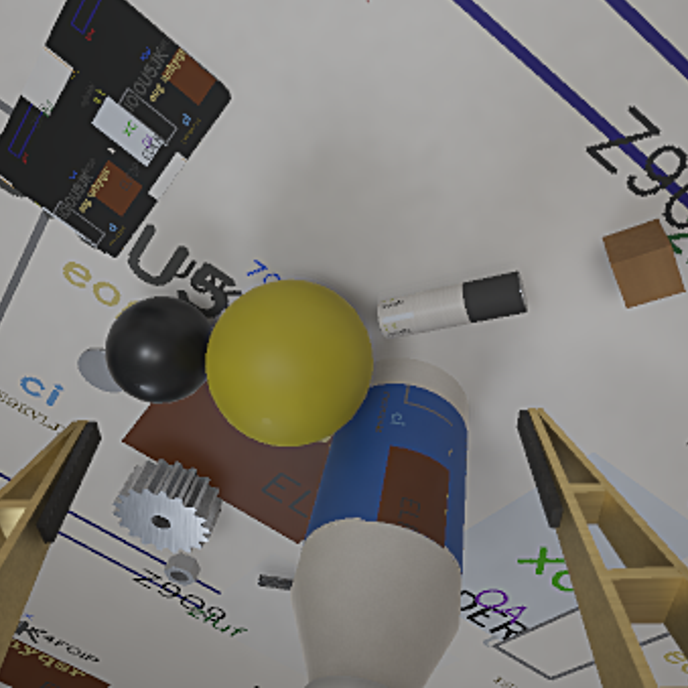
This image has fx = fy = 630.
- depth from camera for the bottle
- 7.0 in.
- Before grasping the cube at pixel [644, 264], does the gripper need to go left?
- No.
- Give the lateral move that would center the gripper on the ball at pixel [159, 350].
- Left: 2.2 in.
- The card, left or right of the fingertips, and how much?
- Left: 2.7 in.
